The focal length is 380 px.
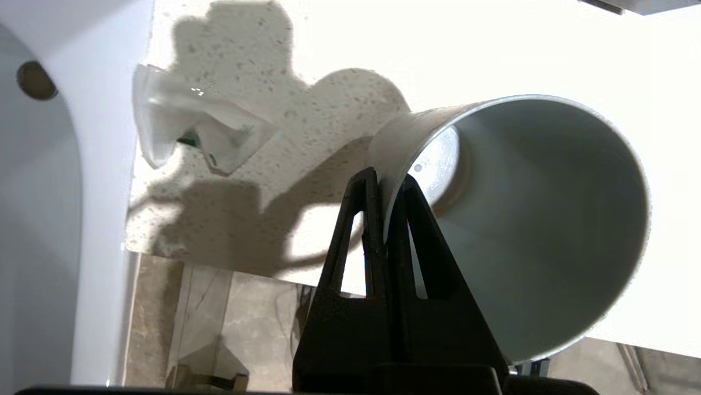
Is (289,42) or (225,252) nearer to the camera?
(289,42)

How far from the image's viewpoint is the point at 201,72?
0.253 metres

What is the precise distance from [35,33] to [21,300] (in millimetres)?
771

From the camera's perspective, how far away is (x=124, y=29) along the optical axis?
0.447m

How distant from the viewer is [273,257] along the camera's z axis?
0.952 ft

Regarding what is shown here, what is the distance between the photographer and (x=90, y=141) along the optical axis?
18.65 inches

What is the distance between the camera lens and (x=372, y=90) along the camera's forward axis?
26.6 centimetres

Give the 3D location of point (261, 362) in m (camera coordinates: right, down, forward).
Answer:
(-0.319, 0.591, 1.339)

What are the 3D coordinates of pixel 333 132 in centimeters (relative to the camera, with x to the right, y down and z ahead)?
(-1.3, -4.6, 27.1)

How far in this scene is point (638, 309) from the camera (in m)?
0.331

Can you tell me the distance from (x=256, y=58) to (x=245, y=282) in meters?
1.114

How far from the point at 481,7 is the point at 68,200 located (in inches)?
37.42

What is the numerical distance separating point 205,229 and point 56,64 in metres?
0.350

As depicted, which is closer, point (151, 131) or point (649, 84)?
point (151, 131)

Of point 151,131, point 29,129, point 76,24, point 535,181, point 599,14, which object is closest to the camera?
point 535,181

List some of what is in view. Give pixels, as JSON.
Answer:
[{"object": "grey cup", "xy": [532, 218]}]

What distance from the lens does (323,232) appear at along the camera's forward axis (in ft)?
0.944

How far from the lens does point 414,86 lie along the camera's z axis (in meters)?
0.268
